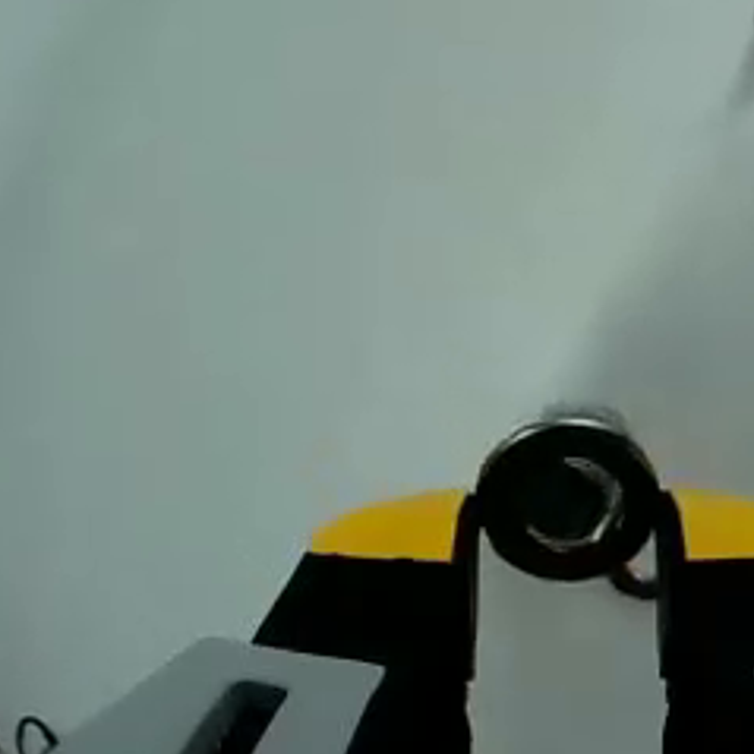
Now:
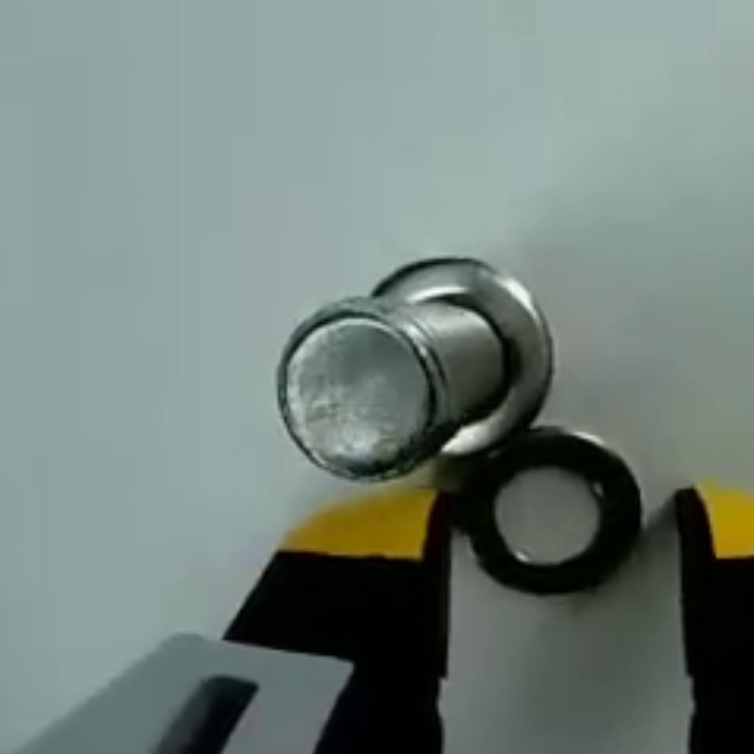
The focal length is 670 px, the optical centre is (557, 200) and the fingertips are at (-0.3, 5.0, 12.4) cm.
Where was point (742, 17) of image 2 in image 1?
[746, 186]
